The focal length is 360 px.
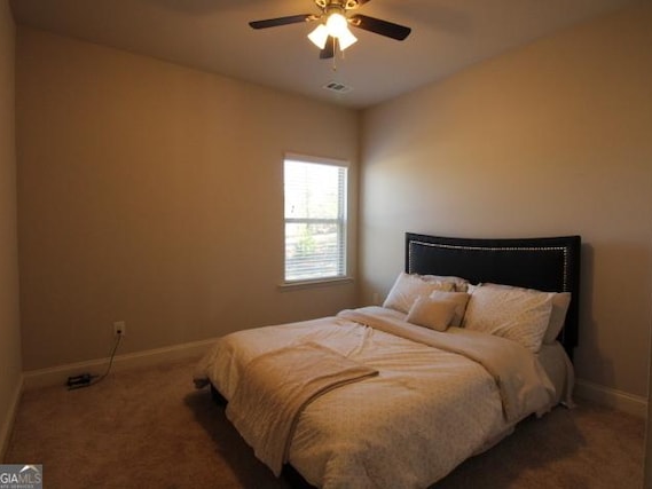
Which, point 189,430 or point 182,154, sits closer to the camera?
point 189,430

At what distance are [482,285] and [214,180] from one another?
2.65 m

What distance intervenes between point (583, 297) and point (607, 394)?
0.70 metres

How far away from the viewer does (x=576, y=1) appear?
231 centimetres

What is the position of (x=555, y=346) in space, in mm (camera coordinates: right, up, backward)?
(1623, -722, -2491)

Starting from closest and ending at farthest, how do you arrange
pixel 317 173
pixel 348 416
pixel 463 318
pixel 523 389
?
pixel 348 416 → pixel 523 389 → pixel 463 318 → pixel 317 173

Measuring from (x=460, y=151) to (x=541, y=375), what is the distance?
2.10m

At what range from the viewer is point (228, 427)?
2.30 meters

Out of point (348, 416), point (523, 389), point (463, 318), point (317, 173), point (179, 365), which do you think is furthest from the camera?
point (317, 173)

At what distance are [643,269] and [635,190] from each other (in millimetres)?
532

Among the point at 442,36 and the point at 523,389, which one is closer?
the point at 523,389

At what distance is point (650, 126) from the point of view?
2274mm

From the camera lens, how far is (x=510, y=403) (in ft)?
6.33

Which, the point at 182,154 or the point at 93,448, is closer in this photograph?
the point at 93,448

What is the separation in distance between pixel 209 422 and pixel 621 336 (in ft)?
9.45

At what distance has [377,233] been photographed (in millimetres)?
4340

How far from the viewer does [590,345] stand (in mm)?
2593

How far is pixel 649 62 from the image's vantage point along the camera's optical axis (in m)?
2.28

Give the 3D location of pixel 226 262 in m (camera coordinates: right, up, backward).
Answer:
(-1.01, -0.19, -3.67)

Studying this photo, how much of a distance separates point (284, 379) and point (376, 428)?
56 cm

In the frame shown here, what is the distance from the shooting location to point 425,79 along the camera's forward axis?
3.55 meters

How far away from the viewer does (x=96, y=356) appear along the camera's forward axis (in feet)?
10.2

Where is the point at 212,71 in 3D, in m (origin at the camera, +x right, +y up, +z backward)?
(-1.09, 1.66, -3.47)
